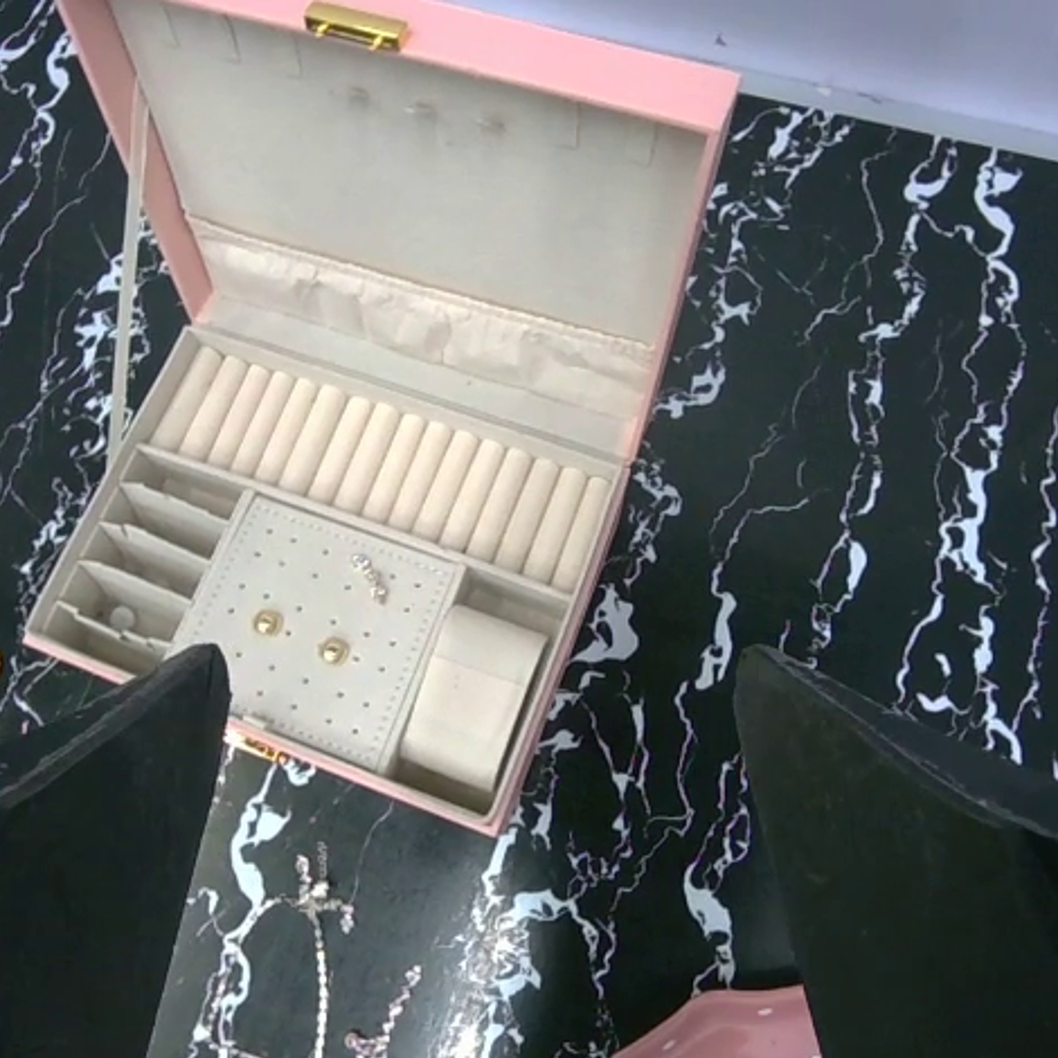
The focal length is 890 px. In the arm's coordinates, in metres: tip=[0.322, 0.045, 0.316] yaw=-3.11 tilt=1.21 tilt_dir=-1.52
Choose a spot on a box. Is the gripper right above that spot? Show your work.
Box: pixel (392, 201)
Where the gripper would land: (517, 780)
Offset right in the picture ≈ -0.041 m
Offset up in the picture ≈ 0.212 m
Picture right, in the arm's axes = (cos(yaw), sin(yaw)) = (cos(-3.11), sin(-3.11)) = (-1.000, -0.032)
Picture up, in the arm's axes = (-sin(yaw), cos(yaw)) = (0.032, -1.000)
Move = offset right × picture right + offset up × picture up = -0.041 × (-1.000, -0.032) + 0.212 × (0.032, -1.000) = (0.048, -0.211) m
New position = tip + move = (0.322, 0.045) + (0.048, -0.211) = (0.370, -0.166) m
Length of the move = √(0.048² + (-0.211)²) = 0.216 m
Lined up (within 0.02 m)? 0.216 ≥ 0.02, so no
